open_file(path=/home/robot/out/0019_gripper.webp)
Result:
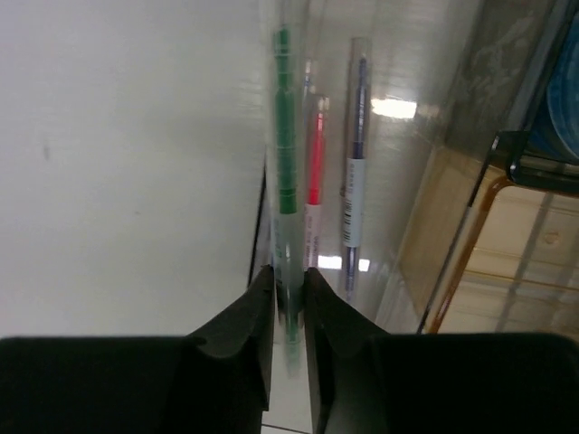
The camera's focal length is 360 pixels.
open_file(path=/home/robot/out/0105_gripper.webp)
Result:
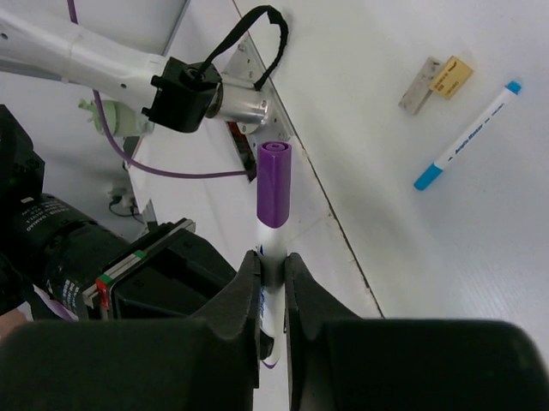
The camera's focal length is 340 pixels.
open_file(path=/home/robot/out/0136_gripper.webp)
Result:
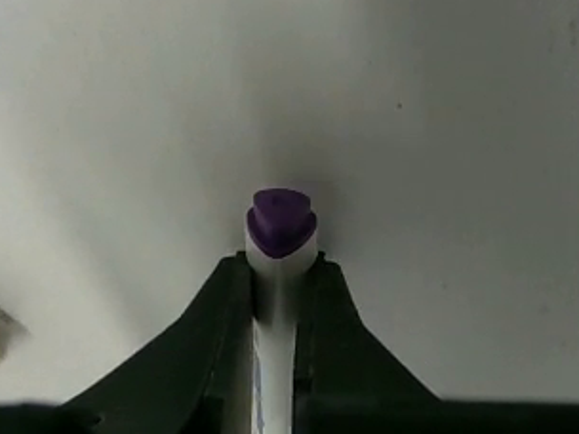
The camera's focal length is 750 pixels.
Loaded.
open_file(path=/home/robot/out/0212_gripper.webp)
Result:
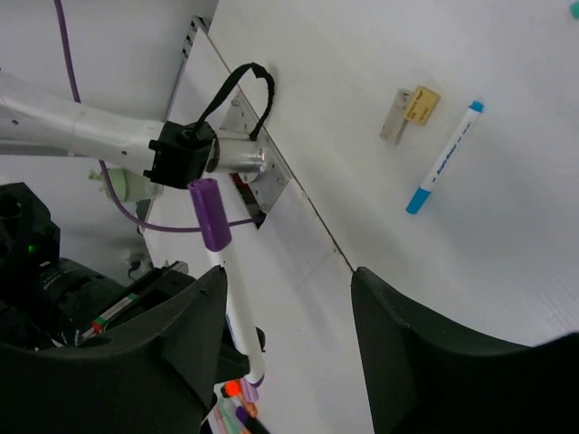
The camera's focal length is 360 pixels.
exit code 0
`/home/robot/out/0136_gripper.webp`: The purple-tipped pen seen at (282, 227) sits 13.0 centimetres from the camera.
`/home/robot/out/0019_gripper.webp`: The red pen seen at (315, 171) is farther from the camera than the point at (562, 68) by 7.8 centimetres.
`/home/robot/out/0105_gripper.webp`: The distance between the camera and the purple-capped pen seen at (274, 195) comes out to 11.6 centimetres.
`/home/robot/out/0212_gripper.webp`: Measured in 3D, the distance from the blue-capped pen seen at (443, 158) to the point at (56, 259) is 35.3 centimetres.
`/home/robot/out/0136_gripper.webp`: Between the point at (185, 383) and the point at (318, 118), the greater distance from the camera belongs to the point at (318, 118).
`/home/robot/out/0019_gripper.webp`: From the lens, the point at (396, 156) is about 18.3 centimetres away.
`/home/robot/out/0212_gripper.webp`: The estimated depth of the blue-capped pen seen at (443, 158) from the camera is 34.0 centimetres.
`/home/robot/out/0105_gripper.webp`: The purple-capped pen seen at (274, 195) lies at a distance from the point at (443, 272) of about 28.5 centimetres.
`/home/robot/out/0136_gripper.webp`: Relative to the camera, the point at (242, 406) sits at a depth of 9.9 centimetres.
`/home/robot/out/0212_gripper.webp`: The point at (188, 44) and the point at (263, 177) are 38.2 centimetres apart.
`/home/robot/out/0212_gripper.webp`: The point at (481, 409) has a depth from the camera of 5.4 centimetres.
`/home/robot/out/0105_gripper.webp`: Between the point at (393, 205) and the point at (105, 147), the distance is 99.8 centimetres.
